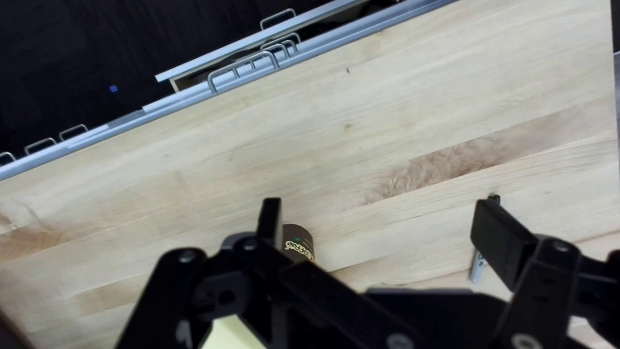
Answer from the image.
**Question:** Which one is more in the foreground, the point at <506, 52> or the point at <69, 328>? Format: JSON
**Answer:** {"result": "point at <506, 52>"}

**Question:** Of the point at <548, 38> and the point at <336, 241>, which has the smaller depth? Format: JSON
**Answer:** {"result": "point at <548, 38>"}

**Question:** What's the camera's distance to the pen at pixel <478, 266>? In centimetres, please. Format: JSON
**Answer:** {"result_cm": 48.4}

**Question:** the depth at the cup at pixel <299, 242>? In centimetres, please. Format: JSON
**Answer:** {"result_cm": 43.2}

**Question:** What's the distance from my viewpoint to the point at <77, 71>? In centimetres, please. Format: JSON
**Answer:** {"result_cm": 128.1}

